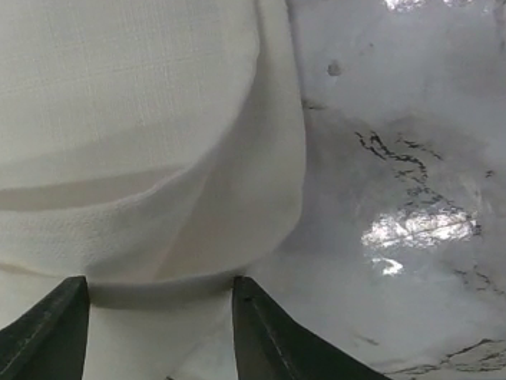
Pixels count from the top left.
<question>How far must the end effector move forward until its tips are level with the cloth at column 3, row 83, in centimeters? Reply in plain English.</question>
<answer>Moving straight along its axis, the tool tip reaches the level of the cloth at column 3, row 83 after 5 cm.</answer>
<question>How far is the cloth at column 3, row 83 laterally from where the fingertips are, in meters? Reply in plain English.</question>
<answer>For the fingers to line up with the cloth at column 3, row 83, the hand should shift 0.05 m left.</answer>
